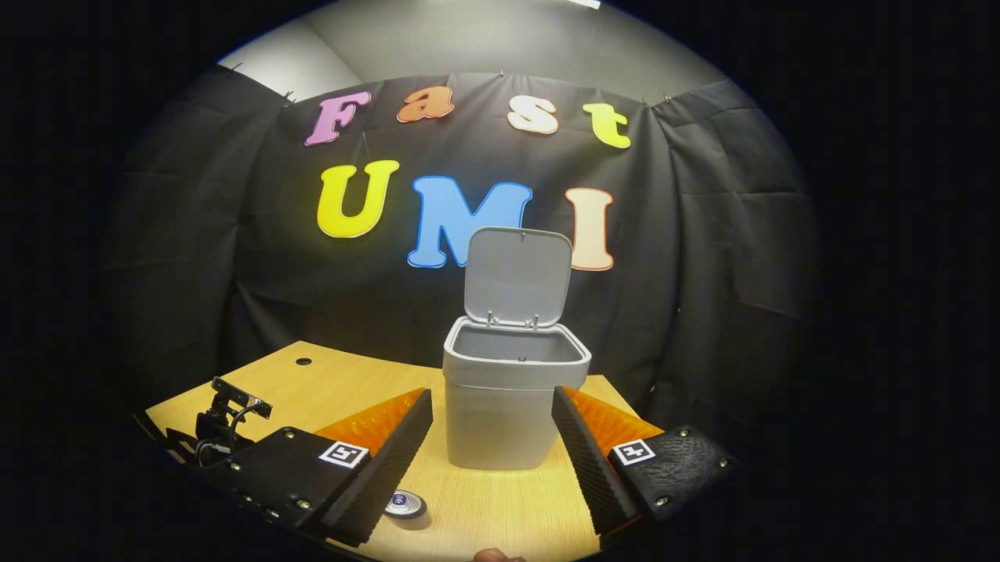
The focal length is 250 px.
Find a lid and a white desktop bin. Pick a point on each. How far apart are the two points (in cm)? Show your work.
Lid: pixel (519, 264), depth ≈ 45.3 cm
White desktop bin: pixel (516, 353), depth ≈ 49.0 cm
Offset in the image plane ≈ 20.2 cm
Depth offset = 49.0 - 45.3 = 3.7 cm
Straight-line distance = √(offset in the image plane² + depth offset²) = √(20.2² + 3.7²) = 20.5 cm
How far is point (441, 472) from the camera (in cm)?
31.8
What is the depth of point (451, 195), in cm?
68.2
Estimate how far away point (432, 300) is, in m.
0.72
